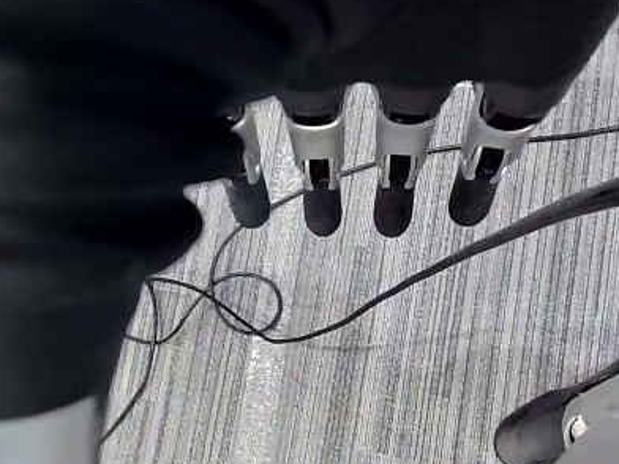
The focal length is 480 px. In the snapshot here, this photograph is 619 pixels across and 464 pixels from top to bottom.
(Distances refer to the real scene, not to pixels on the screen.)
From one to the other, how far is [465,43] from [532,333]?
559 millimetres

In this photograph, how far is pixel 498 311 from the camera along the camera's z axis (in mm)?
582

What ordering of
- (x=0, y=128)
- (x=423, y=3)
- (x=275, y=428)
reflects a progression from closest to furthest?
(x=0, y=128)
(x=423, y=3)
(x=275, y=428)

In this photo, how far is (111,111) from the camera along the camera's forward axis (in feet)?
0.17

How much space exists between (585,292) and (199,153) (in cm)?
61.3

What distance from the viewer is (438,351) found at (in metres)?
0.59

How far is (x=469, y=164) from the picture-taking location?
162 millimetres

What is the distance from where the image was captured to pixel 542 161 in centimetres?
61.0

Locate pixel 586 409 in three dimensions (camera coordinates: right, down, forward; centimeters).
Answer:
(20.0, 12.7, 33.0)

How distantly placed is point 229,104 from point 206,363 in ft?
2.16

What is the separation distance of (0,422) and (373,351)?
1.889 ft

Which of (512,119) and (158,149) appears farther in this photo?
(512,119)

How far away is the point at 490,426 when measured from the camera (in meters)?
0.55

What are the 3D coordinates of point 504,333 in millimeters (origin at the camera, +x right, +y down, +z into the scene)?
(239, 124, 573)

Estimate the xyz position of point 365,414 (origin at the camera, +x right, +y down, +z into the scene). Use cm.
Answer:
(7.3, 23.4, 58.9)

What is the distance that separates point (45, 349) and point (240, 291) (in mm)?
632

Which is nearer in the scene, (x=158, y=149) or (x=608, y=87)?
(x=158, y=149)

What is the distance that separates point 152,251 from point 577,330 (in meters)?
0.60

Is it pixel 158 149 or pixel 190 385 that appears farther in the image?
pixel 190 385

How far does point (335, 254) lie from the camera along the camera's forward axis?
0.66m

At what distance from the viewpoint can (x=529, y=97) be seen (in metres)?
0.11

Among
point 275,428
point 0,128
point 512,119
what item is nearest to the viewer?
point 0,128

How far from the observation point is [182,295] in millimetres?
716
